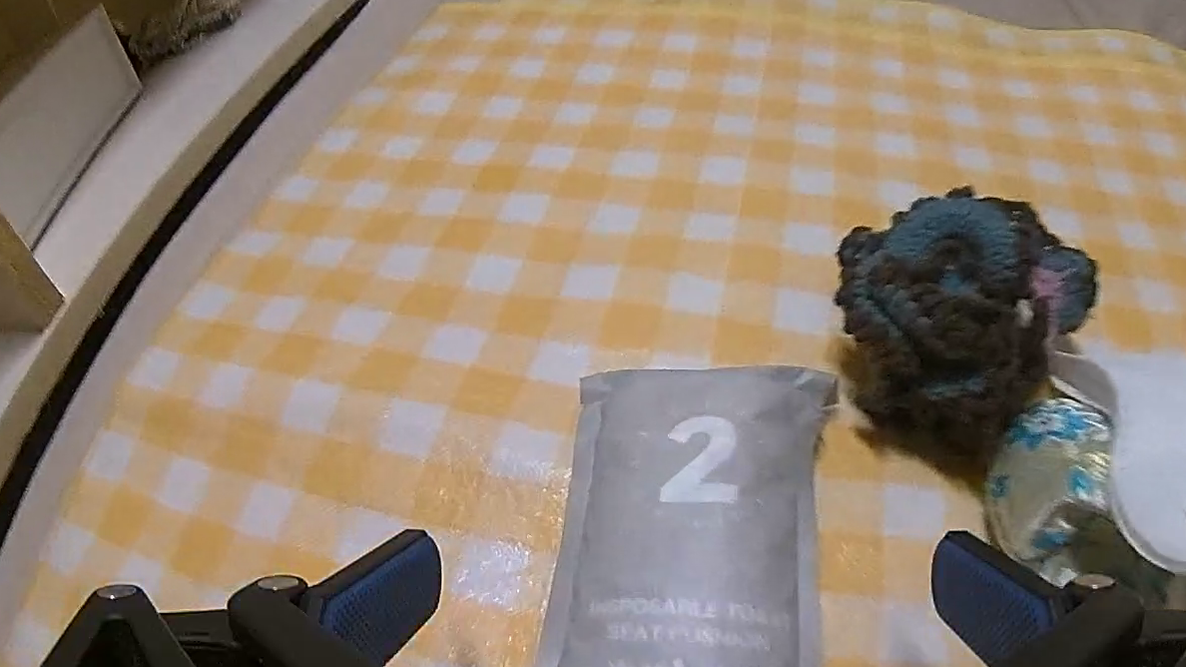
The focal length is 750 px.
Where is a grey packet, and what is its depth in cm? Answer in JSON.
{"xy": [696, 554], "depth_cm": 17.9}
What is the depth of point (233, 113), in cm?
35.2
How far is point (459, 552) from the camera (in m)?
0.20
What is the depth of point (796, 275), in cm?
27.9
